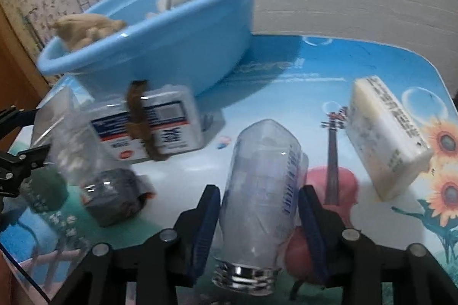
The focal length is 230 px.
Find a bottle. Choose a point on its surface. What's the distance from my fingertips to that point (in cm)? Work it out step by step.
Where the fingertips would meet: pixel (261, 193), depth ≈ 12.9 cm
Bottle: pixel (261, 195), depth ≈ 10.6 cm
Forward = object depth - fingertip depth = 10.6 - 12.9 = -2.3 cm
Right of the fingertips ≈ 0.0 cm
Down from the fingertips ≈ -0.6 cm
Distance = √(forward² + right² + down²) = √((-2.3)² + 0.0² + (-0.6)²) = 2.4 cm
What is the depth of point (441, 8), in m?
0.506
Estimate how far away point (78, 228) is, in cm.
13.1
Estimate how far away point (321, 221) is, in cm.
8.5
